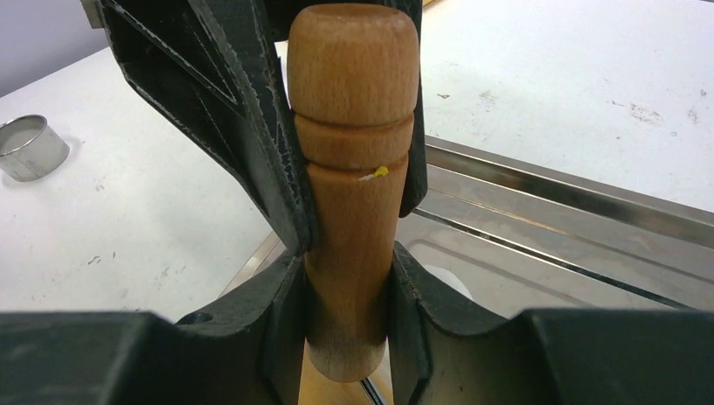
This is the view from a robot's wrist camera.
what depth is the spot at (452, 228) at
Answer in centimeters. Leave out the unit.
25.9

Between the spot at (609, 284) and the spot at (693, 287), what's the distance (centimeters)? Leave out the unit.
4.3

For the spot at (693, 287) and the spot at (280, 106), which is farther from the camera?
spot at (693, 287)

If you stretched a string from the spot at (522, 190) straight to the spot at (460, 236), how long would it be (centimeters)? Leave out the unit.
6.0

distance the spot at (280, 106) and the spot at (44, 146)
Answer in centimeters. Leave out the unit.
39.3

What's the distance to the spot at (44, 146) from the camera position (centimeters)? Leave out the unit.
35.4

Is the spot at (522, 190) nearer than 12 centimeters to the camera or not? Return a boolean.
false

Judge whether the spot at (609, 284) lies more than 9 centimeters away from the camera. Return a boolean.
true

